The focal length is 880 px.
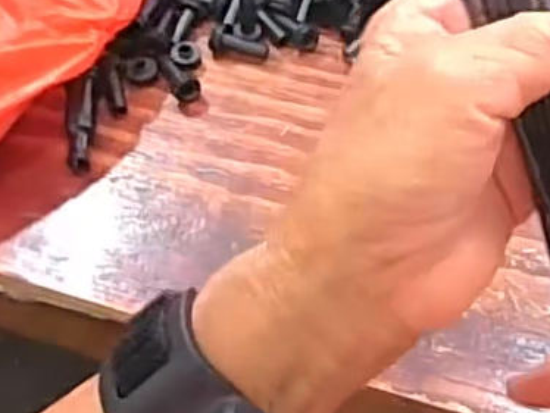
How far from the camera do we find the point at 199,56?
1.937 ft

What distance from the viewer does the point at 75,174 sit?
0.553 m

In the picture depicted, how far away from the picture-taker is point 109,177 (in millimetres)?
550

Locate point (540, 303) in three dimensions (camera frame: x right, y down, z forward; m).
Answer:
(0.149, 0.055, 0.476)

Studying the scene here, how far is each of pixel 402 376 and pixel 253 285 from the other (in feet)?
0.774

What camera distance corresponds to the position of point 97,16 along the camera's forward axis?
55.3 centimetres

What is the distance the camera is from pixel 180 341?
0.250m

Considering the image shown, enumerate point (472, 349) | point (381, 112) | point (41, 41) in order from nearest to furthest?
point (381, 112)
point (472, 349)
point (41, 41)

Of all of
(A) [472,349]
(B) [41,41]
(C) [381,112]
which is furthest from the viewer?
(B) [41,41]

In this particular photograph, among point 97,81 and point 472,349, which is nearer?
point 472,349

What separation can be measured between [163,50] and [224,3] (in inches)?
2.18

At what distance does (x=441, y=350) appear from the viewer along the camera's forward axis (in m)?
0.465

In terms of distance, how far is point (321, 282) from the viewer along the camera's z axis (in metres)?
0.233

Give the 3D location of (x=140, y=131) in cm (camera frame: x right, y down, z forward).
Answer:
(-8.2, -4.6, 56.9)

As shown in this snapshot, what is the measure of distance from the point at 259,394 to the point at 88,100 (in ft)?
1.180

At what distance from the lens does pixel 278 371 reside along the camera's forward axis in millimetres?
246

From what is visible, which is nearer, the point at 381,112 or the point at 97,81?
the point at 381,112

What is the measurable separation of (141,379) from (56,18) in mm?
345

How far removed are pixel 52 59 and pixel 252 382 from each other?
1.116 feet

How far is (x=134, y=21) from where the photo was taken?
1.957 ft

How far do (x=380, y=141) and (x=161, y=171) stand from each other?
1.130 ft

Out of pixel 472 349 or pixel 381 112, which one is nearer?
pixel 381 112

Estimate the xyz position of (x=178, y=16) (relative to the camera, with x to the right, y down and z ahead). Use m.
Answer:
(-0.062, -0.125, 0.607)
